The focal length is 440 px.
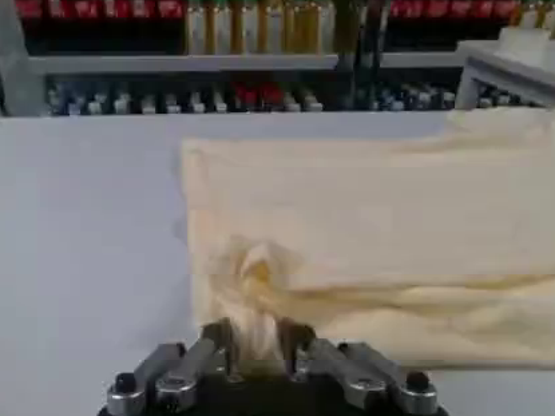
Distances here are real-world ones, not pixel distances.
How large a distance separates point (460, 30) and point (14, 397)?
4.933 ft

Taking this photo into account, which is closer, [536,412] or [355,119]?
[536,412]

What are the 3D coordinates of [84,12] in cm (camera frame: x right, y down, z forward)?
(-50.0, -50.6, 111.3)

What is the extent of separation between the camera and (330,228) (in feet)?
1.089

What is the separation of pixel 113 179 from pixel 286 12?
1.016 meters

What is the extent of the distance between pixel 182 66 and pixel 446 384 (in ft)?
3.755

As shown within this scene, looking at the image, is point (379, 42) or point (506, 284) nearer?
point (506, 284)

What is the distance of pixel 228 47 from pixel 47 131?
2.785 feet

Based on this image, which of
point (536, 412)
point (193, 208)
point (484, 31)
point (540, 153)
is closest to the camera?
point (536, 412)

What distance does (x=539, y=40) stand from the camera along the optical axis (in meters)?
1.093

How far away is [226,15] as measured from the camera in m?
1.200

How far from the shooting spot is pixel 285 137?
19.56 inches

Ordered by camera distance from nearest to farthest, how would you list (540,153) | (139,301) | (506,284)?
(139,301) < (506,284) < (540,153)

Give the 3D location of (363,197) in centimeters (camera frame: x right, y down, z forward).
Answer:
(7.0, -0.9, 38.0)

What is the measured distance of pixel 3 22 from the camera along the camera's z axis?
41.61 inches

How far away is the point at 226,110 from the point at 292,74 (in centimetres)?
31.9

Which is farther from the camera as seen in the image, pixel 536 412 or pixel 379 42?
pixel 379 42

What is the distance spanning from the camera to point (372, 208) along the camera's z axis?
36.5 centimetres

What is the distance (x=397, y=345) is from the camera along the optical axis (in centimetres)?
23.1

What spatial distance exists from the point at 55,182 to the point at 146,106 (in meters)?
0.990

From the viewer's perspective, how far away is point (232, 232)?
1.032 ft

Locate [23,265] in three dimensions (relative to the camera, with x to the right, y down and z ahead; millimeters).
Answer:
(-164, 37, 268)

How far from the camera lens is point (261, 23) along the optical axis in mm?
1233
